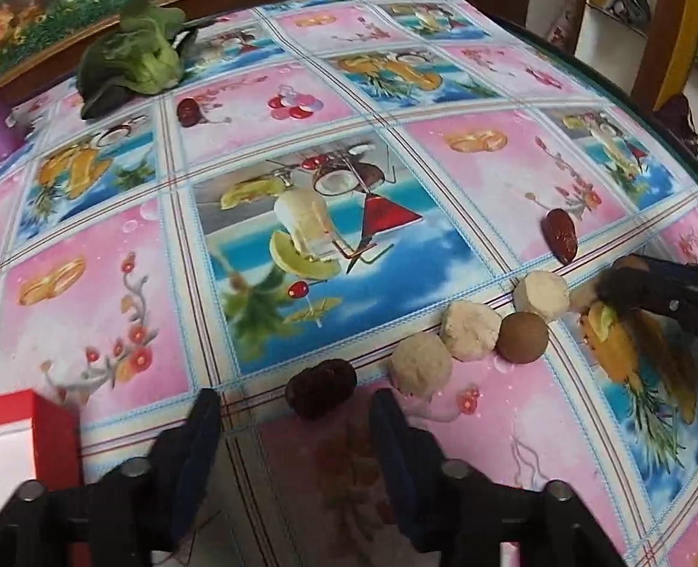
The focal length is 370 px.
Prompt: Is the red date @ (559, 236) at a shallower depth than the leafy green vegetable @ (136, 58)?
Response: Yes

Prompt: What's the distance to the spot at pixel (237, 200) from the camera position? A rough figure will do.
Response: Roughly 20 cm

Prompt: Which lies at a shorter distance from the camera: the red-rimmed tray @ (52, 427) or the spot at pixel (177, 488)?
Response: The spot at pixel (177, 488)

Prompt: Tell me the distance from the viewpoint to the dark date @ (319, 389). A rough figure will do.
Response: Roughly 12 cm

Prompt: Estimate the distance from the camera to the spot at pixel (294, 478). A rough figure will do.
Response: Roughly 12 cm

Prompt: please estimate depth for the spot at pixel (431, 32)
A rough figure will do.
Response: Roughly 38 cm

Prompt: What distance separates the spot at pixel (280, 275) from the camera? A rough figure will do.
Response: Roughly 17 cm

